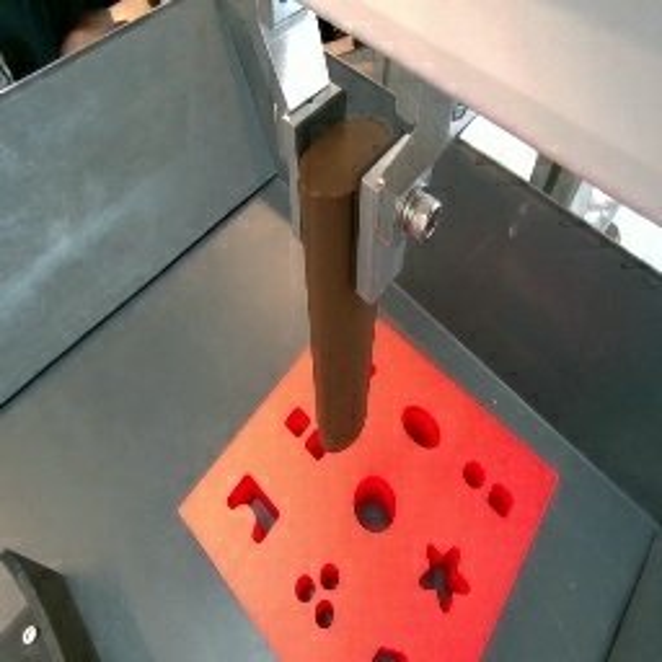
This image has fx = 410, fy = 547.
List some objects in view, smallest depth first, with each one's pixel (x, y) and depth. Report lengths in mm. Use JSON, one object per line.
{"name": "black metal bracket", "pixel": [50, 627], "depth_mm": 291}
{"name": "red board with holes", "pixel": [409, 541], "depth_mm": 318}

